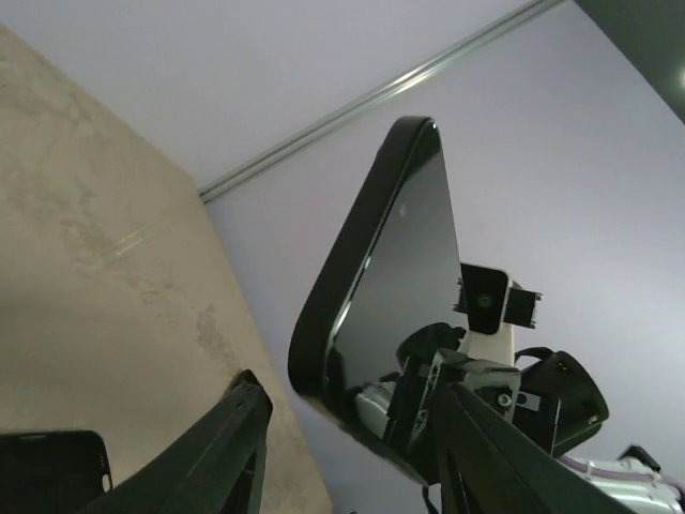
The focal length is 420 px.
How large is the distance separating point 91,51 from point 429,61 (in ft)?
2.188

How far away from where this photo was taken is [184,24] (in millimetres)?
605

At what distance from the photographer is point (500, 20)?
0.918 metres

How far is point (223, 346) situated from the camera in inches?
24.31

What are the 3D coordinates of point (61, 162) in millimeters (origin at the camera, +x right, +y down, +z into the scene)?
(-318, -108, 466)

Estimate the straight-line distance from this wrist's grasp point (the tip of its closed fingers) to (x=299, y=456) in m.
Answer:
0.643

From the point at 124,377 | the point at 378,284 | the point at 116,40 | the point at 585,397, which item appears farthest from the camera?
the point at 116,40

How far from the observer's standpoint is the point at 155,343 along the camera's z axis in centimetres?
45.8

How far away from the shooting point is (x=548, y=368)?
31.0 centimetres

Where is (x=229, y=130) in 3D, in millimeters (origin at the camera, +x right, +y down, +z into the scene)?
(-229, -257, 835)

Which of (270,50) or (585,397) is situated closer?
(585,397)

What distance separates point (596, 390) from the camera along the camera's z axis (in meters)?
0.290

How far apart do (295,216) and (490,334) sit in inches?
27.30

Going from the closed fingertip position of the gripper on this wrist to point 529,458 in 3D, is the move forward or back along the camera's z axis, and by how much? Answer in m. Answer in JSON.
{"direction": "back", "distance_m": 0.036}

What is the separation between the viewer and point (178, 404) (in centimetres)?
43.8

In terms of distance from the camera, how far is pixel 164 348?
0.469 meters

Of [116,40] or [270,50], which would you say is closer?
[116,40]

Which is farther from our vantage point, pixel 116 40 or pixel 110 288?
pixel 116 40

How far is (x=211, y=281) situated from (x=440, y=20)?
26.84 inches

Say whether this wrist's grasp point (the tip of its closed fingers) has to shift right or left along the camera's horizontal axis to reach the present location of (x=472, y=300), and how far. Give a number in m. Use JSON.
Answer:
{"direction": "right", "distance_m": 0.081}

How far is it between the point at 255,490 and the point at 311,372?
0.111ft

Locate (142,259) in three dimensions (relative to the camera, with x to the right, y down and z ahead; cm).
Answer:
(-25.4, 0.2, 52.6)

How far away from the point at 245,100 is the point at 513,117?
1.823ft

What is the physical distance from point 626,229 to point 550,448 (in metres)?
0.719

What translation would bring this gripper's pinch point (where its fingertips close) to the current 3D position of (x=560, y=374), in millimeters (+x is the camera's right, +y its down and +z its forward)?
(156, 51, 207)

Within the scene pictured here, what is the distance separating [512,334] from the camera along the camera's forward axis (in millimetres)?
264

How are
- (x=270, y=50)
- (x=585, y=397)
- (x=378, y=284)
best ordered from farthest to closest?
(x=270, y=50) → (x=585, y=397) → (x=378, y=284)
